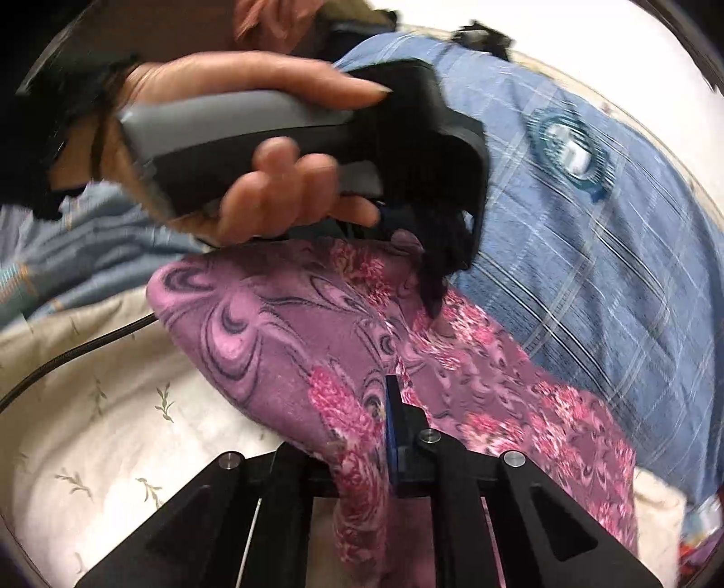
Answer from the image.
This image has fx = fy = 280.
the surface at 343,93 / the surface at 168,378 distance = 14.5 cm
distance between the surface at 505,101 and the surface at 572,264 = 25.4 cm
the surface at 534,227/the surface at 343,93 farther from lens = the surface at 534,227
